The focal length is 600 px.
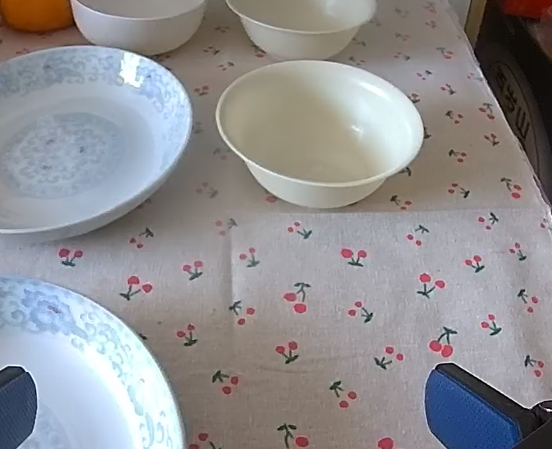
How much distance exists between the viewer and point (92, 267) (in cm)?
30.5

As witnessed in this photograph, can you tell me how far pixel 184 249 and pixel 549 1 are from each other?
0.645 metres

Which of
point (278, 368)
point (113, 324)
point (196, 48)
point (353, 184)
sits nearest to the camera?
point (113, 324)

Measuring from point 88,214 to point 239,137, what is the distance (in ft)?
0.318

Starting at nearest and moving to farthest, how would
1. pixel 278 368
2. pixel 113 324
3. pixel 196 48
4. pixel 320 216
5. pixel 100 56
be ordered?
pixel 113 324 → pixel 278 368 → pixel 320 216 → pixel 100 56 → pixel 196 48

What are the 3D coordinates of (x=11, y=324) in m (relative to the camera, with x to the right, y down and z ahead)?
(-0.125, 0.048, 0.261)

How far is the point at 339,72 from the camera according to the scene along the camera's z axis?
37.0 centimetres

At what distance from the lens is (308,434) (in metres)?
0.250

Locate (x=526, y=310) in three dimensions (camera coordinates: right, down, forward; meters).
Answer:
(0.135, 0.046, 0.298)

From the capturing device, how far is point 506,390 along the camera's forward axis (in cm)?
26.7

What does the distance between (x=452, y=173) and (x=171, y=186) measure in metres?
0.175

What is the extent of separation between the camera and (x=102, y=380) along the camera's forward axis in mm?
251

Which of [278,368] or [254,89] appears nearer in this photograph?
[278,368]

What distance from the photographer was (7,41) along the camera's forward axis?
453 millimetres

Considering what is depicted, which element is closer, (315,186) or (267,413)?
(267,413)

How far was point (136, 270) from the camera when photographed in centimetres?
30.6

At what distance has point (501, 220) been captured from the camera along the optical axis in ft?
1.116

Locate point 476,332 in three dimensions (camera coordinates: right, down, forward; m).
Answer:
(0.102, 0.054, 0.290)

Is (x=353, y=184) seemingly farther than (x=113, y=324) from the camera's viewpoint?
Yes

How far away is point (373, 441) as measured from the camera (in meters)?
0.249

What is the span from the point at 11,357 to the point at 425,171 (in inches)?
10.40

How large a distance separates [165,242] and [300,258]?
0.241 ft

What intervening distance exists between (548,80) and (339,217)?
1.554 feet
